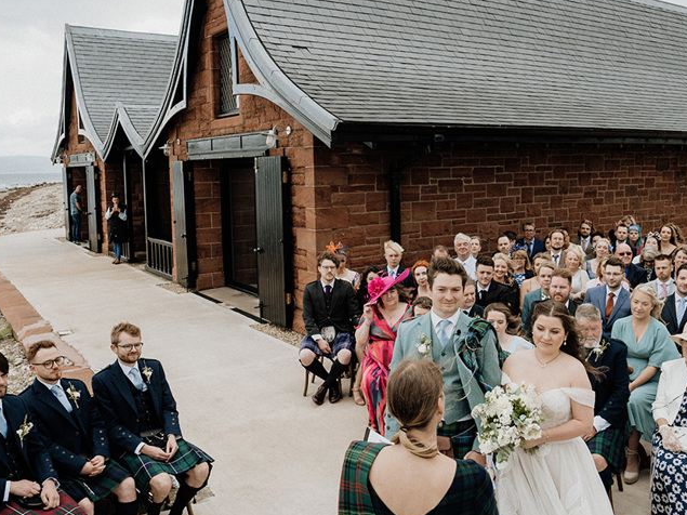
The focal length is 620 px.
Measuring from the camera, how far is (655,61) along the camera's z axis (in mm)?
14840

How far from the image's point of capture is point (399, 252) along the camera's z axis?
7.38m

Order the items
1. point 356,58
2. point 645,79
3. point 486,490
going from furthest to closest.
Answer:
point 645,79
point 356,58
point 486,490

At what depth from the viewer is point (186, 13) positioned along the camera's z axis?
38.3 feet

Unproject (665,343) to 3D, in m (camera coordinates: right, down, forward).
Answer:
(2.65, 0.71, 4.99)

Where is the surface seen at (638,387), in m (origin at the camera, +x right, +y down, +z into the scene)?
(2.45, 1.08, 5.05)

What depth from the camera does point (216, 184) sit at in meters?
13.0

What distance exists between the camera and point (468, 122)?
8.60m

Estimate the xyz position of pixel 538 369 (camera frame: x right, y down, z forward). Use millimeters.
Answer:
(1195, 684, 3770)

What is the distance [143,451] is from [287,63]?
6.20m

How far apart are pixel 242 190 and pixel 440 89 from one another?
517cm

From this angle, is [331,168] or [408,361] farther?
[331,168]

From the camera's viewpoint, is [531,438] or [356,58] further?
[356,58]

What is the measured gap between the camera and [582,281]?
7.14 meters

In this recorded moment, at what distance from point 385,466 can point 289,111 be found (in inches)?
270

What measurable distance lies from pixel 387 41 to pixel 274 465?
7532 millimetres

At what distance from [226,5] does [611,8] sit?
35.9 feet

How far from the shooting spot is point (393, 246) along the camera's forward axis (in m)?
7.38

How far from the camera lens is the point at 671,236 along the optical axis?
894 centimetres

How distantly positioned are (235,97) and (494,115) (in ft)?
15.3

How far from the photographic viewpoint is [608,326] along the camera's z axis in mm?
6125

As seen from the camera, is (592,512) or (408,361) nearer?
(408,361)

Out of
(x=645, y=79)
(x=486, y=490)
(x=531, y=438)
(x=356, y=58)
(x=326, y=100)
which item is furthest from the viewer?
(x=645, y=79)
